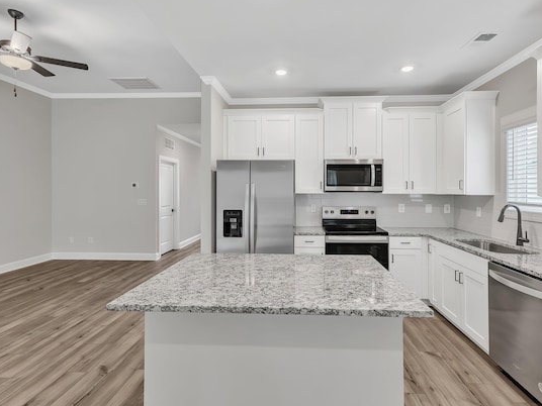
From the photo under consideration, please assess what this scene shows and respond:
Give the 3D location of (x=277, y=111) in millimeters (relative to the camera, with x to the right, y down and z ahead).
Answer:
(90, -1183, 4002)

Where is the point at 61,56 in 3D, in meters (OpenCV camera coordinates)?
(-2.68, -1.89, 4.10)

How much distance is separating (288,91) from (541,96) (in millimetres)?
2663

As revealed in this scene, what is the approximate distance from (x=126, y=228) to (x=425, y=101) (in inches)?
212

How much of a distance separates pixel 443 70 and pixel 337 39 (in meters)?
1.43

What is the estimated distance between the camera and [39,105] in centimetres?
552

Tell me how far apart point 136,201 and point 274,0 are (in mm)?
4625

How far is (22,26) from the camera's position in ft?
11.1

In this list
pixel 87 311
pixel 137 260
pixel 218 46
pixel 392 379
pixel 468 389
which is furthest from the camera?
pixel 137 260

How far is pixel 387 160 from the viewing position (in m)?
3.87

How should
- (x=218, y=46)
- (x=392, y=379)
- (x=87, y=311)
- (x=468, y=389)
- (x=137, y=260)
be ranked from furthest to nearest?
1. (x=137, y=260)
2. (x=87, y=311)
3. (x=218, y=46)
4. (x=468, y=389)
5. (x=392, y=379)

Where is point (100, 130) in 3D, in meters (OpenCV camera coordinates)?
(-3.08, -1.31, 5.77)

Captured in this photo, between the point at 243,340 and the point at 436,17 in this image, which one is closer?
the point at 243,340

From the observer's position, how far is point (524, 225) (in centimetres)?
272

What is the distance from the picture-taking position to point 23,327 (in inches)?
122

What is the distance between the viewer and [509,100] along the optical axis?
2.96 metres

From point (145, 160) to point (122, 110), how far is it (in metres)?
0.96

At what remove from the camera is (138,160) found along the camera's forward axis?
577cm

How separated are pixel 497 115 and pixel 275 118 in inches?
97.0

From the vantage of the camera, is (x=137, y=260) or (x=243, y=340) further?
(x=137, y=260)

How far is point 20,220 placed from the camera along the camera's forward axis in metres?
5.23

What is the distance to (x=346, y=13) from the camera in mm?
2274
